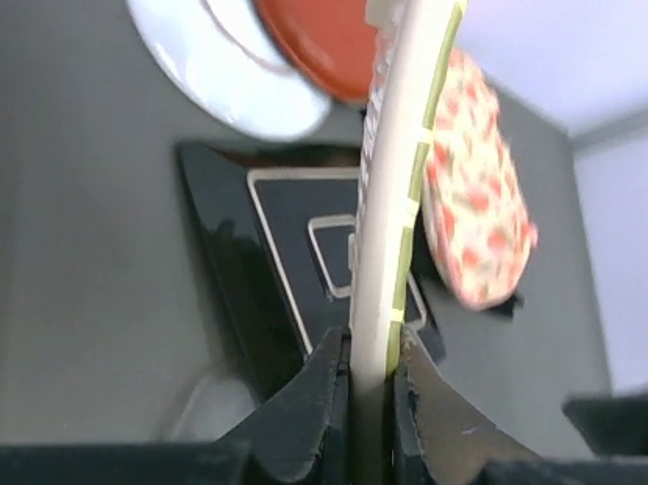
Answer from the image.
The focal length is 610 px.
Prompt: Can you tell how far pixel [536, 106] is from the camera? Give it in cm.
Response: Approx. 90 centimetres

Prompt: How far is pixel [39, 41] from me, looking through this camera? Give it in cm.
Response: Approx. 38 centimetres

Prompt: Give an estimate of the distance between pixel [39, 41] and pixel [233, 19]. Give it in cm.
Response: Approx. 14 centimetres

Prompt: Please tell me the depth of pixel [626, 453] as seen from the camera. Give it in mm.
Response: Approx. 378 millimetres

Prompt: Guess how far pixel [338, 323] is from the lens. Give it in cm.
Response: Approx. 44 centimetres

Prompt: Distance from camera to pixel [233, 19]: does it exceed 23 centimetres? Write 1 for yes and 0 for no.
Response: 1

